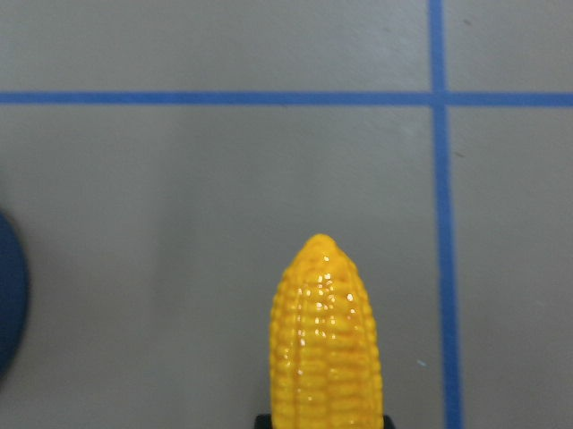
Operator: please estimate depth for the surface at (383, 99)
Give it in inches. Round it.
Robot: About 11 inches
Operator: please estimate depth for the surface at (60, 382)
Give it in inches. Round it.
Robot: About 10 inches
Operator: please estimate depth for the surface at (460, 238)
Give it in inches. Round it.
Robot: About 10 inches
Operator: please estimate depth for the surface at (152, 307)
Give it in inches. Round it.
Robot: About 10 inches
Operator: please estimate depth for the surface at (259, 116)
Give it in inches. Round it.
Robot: About 11 inches
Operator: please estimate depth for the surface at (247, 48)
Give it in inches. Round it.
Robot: About 11 inches
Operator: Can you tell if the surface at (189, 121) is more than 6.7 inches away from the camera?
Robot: Yes
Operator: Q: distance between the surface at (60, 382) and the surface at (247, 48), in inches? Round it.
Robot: About 10 inches
